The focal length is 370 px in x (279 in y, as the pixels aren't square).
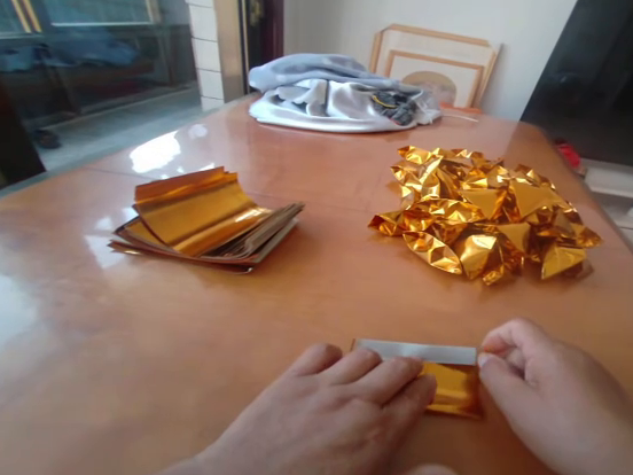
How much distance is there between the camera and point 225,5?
111.4 cm

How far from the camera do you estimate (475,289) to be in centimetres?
39.6

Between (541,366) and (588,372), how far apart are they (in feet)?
0.096

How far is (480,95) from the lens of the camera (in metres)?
1.274

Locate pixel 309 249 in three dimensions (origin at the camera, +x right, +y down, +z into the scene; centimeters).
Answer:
(-0.3, 1.6, 45.9)

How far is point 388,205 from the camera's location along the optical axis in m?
0.529

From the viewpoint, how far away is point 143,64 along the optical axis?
1159 millimetres

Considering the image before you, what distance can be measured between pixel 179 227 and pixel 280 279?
5.06 inches

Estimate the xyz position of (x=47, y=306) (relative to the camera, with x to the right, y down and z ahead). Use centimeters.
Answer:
(-21.4, 6.9, 40.6)

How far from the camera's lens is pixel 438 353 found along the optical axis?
0.318 metres

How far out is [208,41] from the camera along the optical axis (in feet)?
4.329

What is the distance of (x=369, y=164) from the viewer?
2.139ft

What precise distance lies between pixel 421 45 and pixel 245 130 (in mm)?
806

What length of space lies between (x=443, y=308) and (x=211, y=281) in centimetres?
23.3

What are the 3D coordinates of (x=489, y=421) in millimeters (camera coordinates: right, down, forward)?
(130, 179, 285)

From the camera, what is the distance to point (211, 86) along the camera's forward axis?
144.9 cm

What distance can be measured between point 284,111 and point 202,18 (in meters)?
0.838
